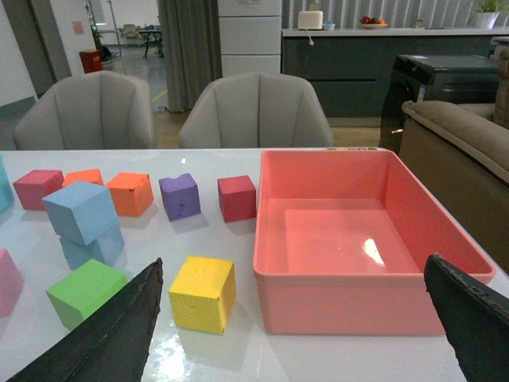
Q: Could you tell me the side and height adjustment to line the gripper up with the pink tub near (350, 295) in centimeters? Write numbers in words.
A: right by nine centimetres, down by nineteen centimetres
Q: Report the horizontal and vertical correction that brings the gripper in line with the yellow cube near (202, 294). Report lengths in centimeters. Write numbers in words.
A: left by seven centimetres, down by twenty centimetres
Q: What distance separates the pink tub near (350, 295) from the camera in centimeters? Write numbers in words.
A: thirty-three centimetres
